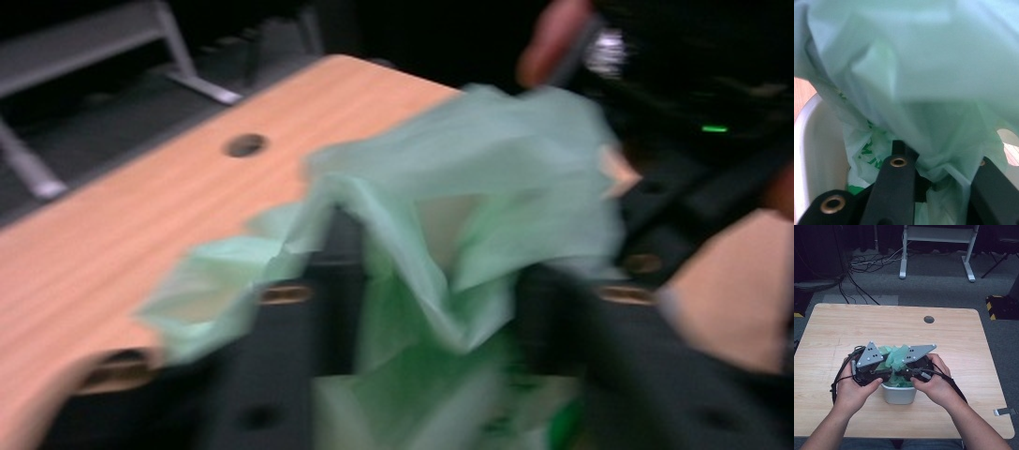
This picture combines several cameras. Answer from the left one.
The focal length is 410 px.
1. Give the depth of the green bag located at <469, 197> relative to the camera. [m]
0.103 m.
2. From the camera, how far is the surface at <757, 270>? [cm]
32.7 cm.
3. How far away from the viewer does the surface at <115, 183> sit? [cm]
43.7 cm.
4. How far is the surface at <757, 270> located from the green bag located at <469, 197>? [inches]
14.1 in.
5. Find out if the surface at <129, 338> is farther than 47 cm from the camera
No.
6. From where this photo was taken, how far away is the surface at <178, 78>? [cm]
190.3 cm.
